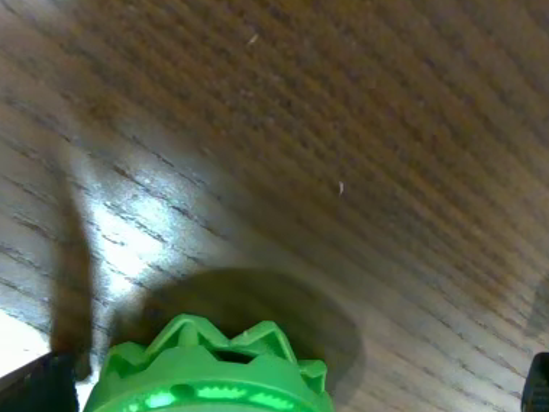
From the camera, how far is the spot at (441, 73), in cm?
Approx. 6.8cm.
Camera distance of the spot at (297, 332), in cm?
Approx. 9.5cm.
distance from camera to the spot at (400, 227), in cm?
Approx. 8.2cm.
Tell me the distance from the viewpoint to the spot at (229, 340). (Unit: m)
Approx. 0.086m.
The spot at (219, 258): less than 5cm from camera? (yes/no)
No.
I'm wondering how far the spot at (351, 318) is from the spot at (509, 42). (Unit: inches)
Approx. 2.2in.
